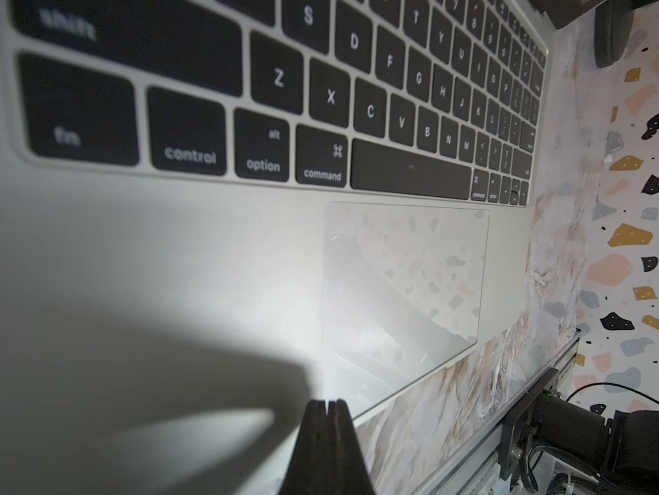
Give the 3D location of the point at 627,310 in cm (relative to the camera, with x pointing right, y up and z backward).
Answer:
(55.1, -10.9, -50.7)

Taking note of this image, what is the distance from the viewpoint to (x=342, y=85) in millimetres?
93

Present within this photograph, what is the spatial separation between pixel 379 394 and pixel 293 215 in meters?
0.093

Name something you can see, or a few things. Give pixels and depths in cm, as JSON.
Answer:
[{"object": "trackpad", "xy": [402, 278], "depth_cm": 13.0}]

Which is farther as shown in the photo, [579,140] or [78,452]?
[579,140]

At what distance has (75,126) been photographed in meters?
0.055

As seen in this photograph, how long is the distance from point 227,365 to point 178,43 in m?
0.077

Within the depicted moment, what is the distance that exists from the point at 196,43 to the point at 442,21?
10.8cm

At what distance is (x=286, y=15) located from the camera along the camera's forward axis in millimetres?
79

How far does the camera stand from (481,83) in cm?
15.3

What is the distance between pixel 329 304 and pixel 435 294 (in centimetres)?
7.7

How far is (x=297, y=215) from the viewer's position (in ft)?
0.291

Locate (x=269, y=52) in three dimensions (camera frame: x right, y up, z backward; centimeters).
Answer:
(-1.6, 4.9, -7.7)

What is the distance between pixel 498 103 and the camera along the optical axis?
0.170m

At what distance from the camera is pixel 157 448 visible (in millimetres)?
70

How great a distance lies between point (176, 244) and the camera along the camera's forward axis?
0.223 feet

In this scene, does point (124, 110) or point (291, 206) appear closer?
point (124, 110)

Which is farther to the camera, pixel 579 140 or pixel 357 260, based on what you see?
pixel 579 140
